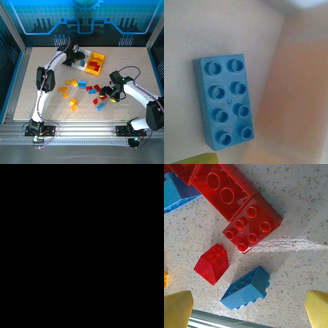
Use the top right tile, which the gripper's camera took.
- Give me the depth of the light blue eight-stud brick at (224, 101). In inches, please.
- The light blue eight-stud brick at (224, 101) sits about 5.8 inches away.
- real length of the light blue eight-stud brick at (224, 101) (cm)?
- Estimated 6.2 centimetres.
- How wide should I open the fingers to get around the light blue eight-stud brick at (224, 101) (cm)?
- Just about 3.4 centimetres.
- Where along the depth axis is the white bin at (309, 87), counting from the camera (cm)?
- That's 14.5 centimetres.
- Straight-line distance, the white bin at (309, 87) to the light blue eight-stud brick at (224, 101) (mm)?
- Roughly 59 millimetres.
